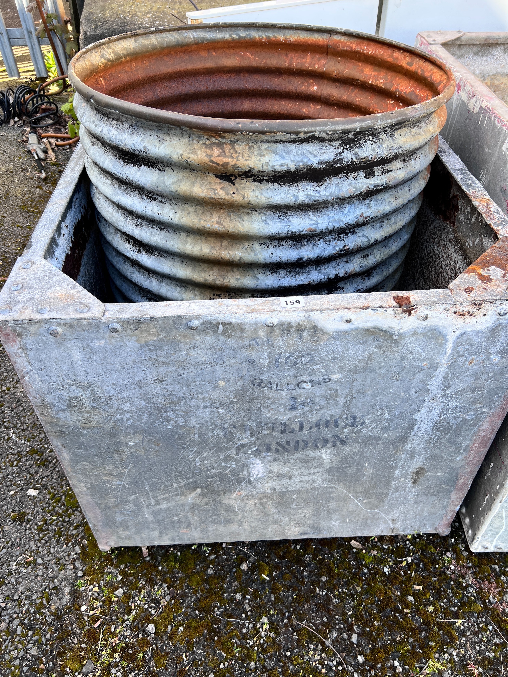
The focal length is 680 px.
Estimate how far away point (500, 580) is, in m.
1.489
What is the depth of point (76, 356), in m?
1.131
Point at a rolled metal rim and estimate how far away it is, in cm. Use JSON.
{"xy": [261, 122], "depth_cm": 107.8}
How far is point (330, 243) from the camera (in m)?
1.238
